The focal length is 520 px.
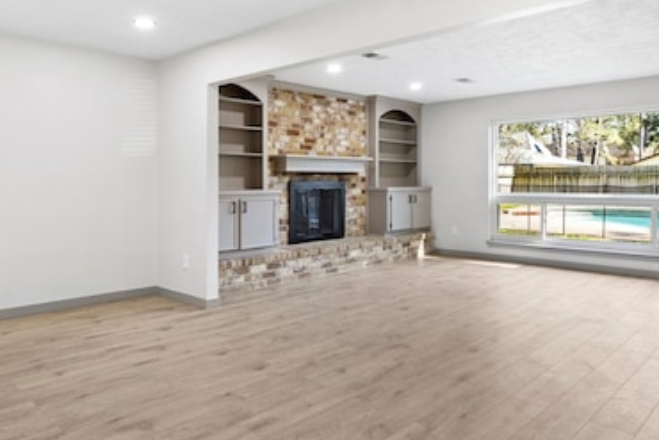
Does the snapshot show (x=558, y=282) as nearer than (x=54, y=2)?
No

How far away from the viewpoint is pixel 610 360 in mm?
3714

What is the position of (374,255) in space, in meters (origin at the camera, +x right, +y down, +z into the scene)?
(0.63, 0.50, 7.70)

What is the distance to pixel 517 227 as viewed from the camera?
27.2 ft

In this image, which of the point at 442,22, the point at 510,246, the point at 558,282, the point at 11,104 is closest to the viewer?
the point at 442,22

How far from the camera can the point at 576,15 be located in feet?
14.0

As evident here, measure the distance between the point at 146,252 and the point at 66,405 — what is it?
2740 millimetres

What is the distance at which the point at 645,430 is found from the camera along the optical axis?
273cm

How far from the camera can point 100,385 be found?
3.02m

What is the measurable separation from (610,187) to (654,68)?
1.75 metres

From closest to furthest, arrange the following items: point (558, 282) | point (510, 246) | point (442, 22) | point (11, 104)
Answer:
point (442, 22) → point (11, 104) → point (558, 282) → point (510, 246)

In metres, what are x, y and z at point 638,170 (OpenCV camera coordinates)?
(4.02, -0.68, 7.26)

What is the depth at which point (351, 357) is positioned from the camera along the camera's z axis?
11.9 feet

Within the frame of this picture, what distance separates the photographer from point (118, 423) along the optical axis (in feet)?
8.42

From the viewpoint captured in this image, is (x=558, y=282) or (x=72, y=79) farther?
(x=558, y=282)

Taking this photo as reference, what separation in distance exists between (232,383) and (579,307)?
11.8 ft

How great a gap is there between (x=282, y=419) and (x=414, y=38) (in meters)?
2.37

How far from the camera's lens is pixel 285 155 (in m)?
6.72

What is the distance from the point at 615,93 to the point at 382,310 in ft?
15.0

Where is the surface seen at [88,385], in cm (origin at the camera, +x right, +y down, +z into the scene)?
(-143, 97, 301)

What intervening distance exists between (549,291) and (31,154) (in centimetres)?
540

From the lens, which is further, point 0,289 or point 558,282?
point 558,282

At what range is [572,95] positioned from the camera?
735cm
